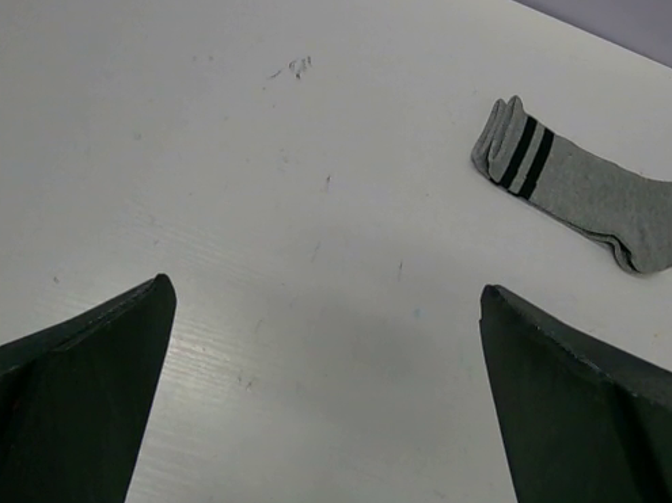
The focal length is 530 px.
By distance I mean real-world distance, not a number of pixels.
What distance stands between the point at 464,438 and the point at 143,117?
0.327 meters

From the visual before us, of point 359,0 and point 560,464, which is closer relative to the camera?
point 560,464

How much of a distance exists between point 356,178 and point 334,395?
0.164m

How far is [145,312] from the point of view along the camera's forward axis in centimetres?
13.0

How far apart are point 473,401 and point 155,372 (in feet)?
0.949

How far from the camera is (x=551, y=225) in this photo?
1.442ft

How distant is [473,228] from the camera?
422 millimetres

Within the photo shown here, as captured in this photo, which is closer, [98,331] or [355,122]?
[98,331]

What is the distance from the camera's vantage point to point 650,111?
50.9 centimetres

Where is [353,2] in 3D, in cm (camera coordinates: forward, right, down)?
(47.2, 1.6, -22.7)

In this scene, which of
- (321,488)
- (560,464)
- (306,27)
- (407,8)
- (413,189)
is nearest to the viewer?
(560,464)

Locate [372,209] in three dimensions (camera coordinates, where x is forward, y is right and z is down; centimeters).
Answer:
(40.8, 2.8, -3.3)

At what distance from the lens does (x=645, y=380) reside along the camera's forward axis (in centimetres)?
8.2

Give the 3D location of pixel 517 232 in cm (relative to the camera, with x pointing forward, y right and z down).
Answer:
(43.0, 14.9, -1.6)

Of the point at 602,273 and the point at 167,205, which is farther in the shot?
the point at 602,273

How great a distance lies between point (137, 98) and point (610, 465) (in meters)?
0.399

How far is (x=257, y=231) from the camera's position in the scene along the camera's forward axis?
38.3 cm

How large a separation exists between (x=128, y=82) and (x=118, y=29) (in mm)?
50

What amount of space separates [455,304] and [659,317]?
0.600 ft

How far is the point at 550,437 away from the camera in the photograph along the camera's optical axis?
98mm

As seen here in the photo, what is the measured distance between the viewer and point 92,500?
0.107 meters

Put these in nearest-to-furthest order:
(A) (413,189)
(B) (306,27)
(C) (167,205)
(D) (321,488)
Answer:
1. (D) (321,488)
2. (C) (167,205)
3. (A) (413,189)
4. (B) (306,27)

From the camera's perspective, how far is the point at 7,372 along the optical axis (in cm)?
8.4
